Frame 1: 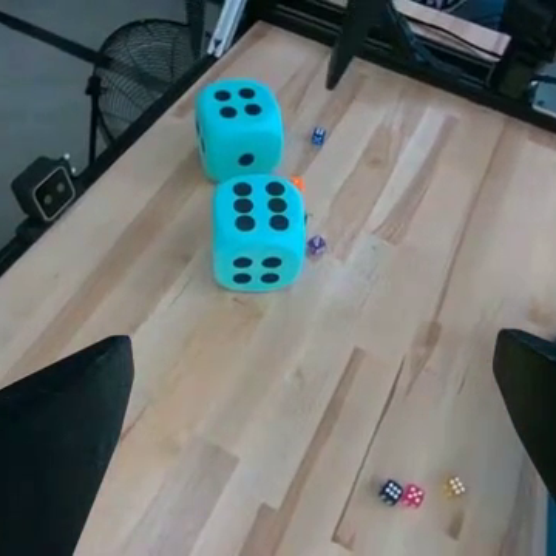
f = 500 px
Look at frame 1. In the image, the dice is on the right.
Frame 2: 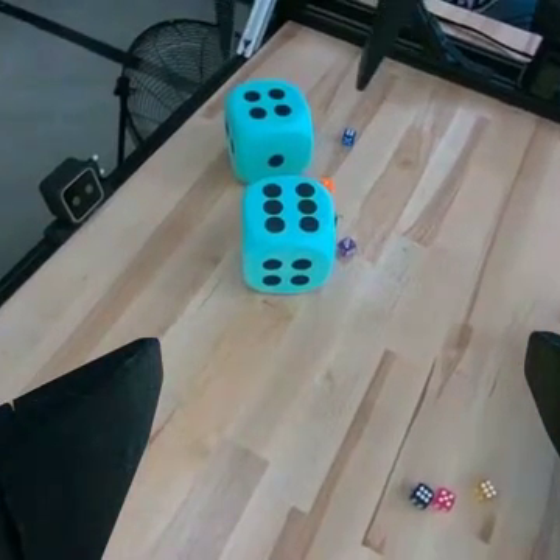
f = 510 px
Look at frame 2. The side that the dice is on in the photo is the right.
